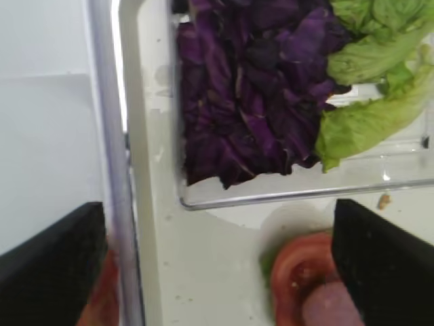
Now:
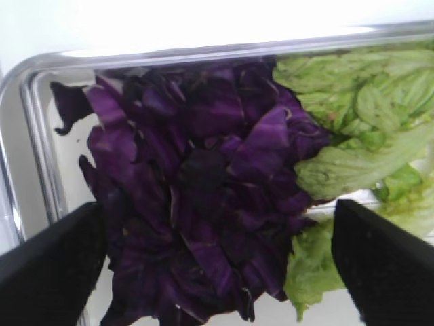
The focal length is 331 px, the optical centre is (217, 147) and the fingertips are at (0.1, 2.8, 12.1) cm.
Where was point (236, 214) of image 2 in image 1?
[282, 91]
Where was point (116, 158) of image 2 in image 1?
[200, 43]
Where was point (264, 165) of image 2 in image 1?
[307, 52]
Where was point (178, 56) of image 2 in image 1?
out of view
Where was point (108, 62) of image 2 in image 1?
out of view
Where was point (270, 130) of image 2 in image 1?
[313, 24]
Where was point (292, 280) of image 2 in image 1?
[323, 137]
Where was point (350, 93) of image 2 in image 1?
[367, 2]
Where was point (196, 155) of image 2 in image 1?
[258, 42]
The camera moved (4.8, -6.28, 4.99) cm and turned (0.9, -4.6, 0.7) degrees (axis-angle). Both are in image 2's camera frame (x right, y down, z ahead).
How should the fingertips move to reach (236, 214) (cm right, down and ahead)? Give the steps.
In image 1: (282, 91)
Lens distortion: small
Without the rotation = (282, 91) rotated by (-0.9, 4.6, -0.7) degrees = (309, 94)
Shift in y = 94 - 214 = -120 px
Pixels from centre = 94 - 147 = -53 px
Depth = (focal length * move down - pixels from centre * move ahead) / shift = (331 * (-6.28) - (-53) * 4.99) / (-120) = (-2078.68 - (-264.47)) / (-120) = -1814.21 / (-120) = 15.1 cm
Right of the camera = (x - centre x) * depth / focal length = (236 - 217) * 15.1 / 331 = 0.9 cm
Down from the camera = (y - centre y) * depth / focal length = (214 - 147) * 15.1 / 331 = 3.1 cm
Offset = (right, down, depth) - fingertips = (0.9, 3.1, 15.1) - (0.1, 2.8, 12.1) = (0.8, 0.3, 3.0) cm
If I closed now, would that point be between the fingertips? no
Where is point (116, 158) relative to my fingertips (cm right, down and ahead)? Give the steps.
In image 1: (200, 43)
Lens distortion: small
Without the rotation = (200, 43) rotated by (-0.9, 4.6, -0.7) degrees = (225, 49)
Shift in x = 225 - 116 = 109 px
Pixels from centre = 225 - 217 = 8 px
Depth = (focal length * move right - pixels from centre * move ahead) / shift = (331 * 4.8 - 8 * 4.99) / 109 = (1588.8 - 39.92) / 109 = 1548.88 / 109 = 14.2 cm
Right of the camera = (x - centre x) * depth / focal length = (116 - 217) * 14.2 / 331 = -4.3 cm
Down from the camera = (y - centre y) * depth / focal length = (158 - 147) * 14.2 / 331 = 0.5 cm
Offset = (right, down, depth) - fingertips = (-4.3, 0.5, 14.2) - (0.1, 2.8, 12.1) = (-4.4, -2.3, 2.1) cm
If I closed now, would that point be between the fingertips? no
